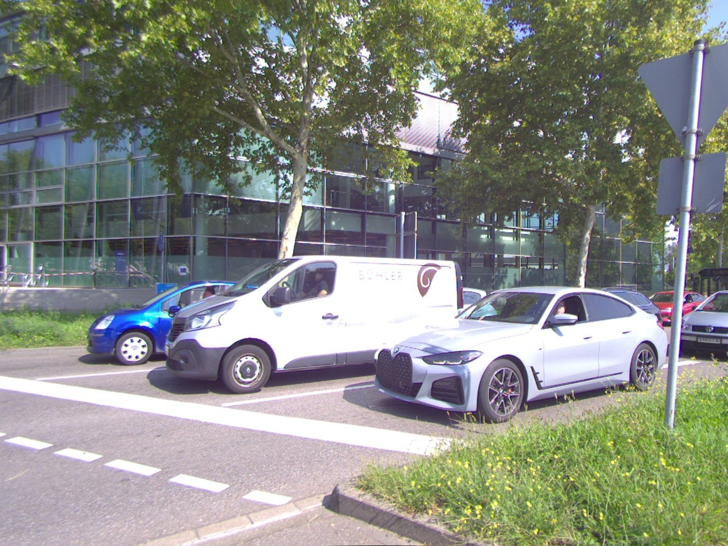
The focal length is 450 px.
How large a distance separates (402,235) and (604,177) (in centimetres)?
1079

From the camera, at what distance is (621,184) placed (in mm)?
19945

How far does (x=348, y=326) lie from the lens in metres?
6.97

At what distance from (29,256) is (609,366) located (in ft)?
101

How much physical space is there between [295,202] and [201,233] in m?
9.69

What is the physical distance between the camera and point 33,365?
815 centimetres

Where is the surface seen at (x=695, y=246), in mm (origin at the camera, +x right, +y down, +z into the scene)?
(24731, -1933, 32436)

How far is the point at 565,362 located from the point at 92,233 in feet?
84.4

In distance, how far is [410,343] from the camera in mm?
5047

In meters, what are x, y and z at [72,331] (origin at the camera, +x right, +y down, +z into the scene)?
(-6.48, 1.26, 10.25)

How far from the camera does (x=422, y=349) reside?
490cm

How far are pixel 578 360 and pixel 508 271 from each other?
4128 cm

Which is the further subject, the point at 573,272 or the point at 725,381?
the point at 573,272

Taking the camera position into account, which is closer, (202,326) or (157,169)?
(202,326)

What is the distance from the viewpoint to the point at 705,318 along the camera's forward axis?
903 centimetres

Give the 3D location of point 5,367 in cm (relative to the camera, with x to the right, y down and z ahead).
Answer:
(-601, 153, 779)

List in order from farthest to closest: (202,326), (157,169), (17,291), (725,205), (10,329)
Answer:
(725,205), (17,291), (157,169), (10,329), (202,326)

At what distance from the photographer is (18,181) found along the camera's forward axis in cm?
3083

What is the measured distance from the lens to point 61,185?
25692mm

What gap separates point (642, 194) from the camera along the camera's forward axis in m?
22.3

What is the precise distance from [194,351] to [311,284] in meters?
2.08

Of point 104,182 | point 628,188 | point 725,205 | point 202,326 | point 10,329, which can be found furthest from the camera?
point 104,182

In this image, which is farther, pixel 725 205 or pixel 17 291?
pixel 725 205
